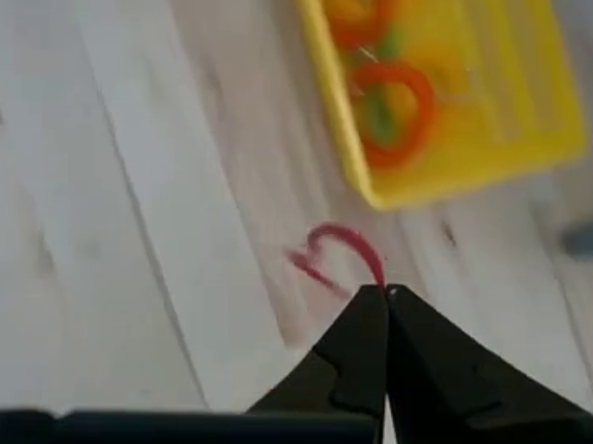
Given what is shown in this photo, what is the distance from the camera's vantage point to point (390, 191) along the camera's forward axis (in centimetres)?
24.1

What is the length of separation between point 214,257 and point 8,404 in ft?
0.358

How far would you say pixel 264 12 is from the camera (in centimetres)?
27.0

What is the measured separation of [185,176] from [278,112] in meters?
0.057

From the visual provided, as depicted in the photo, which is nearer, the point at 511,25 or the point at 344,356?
the point at 344,356

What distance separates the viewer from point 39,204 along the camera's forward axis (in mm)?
247

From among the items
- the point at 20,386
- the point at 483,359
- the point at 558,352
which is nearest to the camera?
the point at 483,359

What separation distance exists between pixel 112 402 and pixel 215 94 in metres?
0.154

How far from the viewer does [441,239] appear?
0.278m

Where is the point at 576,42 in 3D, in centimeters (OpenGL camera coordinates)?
(16.8, 10.8, -30.0)

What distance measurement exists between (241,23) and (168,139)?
0.071 meters

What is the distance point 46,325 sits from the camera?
0.800 feet

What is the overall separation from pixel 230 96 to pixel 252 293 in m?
0.099

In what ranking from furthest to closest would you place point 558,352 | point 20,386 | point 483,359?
1. point 558,352
2. point 20,386
3. point 483,359

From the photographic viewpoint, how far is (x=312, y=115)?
27.1cm

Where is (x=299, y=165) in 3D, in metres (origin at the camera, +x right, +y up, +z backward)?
(0.002, 0.029, -0.268)

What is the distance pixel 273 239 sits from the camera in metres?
0.263

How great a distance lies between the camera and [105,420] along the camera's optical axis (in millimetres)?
35

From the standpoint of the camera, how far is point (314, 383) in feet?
0.209

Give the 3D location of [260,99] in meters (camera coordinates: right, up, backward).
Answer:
(-0.017, 0.062, -0.267)

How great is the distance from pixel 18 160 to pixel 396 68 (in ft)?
0.590

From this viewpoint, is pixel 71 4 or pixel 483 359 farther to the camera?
pixel 71 4

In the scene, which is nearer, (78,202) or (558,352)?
(78,202)
